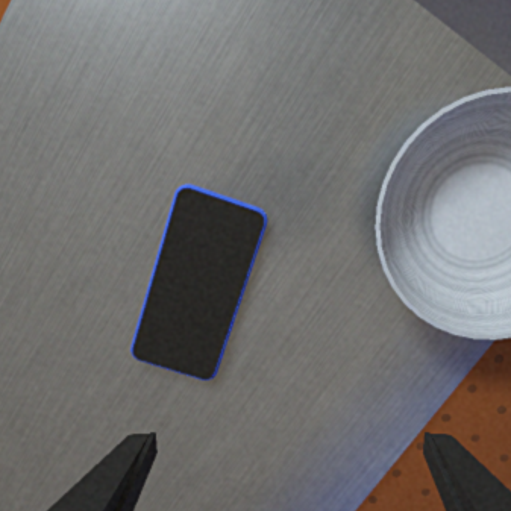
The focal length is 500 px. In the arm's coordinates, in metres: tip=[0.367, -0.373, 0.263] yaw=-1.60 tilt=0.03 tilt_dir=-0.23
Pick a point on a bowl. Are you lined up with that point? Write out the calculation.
Bowl: at (502, 213)
Where the gripper would land: (289, 241)
Error right in the image ~ 0.161 m
Error up in the image ~ 0.023 m
Image right, in the arm's axes = (cos(yaw), sin(yaw)) = (cos(-1.60), sin(-1.60)) = (-0.029, -1.000)
Image up, in the arm's axes = (-sin(yaw), cos(yaw)) = (1.000, -0.029)
Move = error right * image right + error up * image up = 0.161 * (-0.029, -1.000) + 0.023 * (1.000, -0.029) = (0.018, -0.162) m
New position = tip + move = (0.367, -0.373) + (0.018, -0.162) = (0.385, -0.535) m
Length of the move = sqrt(0.018**2 + (-0.162)**2) = 0.163 m
Lined up (within 0.02 m)? 0.163 >= 0.02, so no
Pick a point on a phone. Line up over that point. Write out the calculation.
Phone: at (197, 282)
Where the gripper would land: (289, 241)
Error right in the image ~ -0.070 m
Error up in the image ~ -0.031 m
Image right, in the arm's axes = (cos(yaw), sin(yaw)) = (cos(-1.60), sin(-1.60)) = (-0.029, -1.000)
Image up, in the arm's axes = (-sin(yaw), cos(yaw)) = (1.000, -0.029)
Move = error right * image right + error up * image up = -0.070 * (-0.029, -1.000) + (-0.031) * (1.000, -0.029) = (-0.029, 0.071) m
New position = tip + move = (0.367, -0.373) + (-0.029, 0.071) = (0.338, -0.302) m
Length of the move = sqrt((-0.029)**2 + 0.071**2) = 0.077 m
Already lined up (within 0.02 m)? 0.077 >= 0.02, so no
